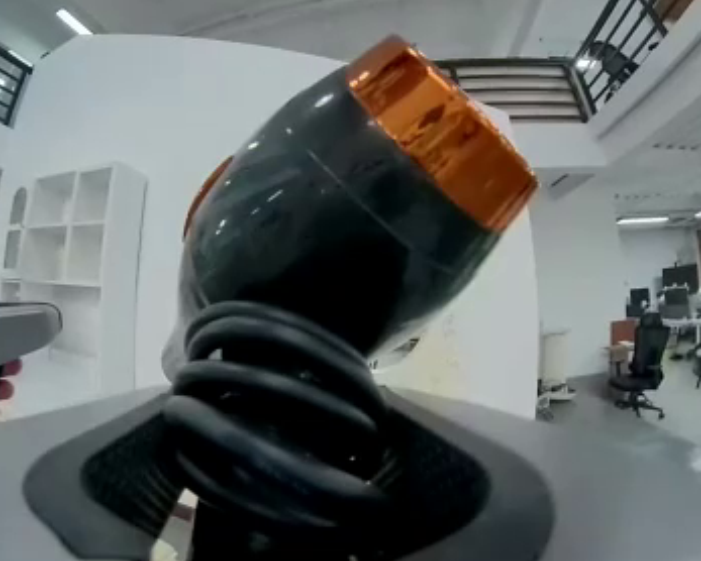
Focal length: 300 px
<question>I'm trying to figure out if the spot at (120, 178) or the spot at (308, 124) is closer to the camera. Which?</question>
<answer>spot at (308, 124)</answer>
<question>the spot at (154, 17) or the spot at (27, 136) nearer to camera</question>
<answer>spot at (27, 136)</answer>
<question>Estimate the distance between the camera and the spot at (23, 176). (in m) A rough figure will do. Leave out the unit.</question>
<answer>1.5</answer>
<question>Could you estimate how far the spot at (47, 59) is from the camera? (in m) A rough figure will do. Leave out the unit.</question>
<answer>1.6</answer>
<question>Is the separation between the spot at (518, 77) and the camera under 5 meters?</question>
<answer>yes</answer>
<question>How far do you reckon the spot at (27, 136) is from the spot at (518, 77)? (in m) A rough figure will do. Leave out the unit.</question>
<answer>5.0</answer>
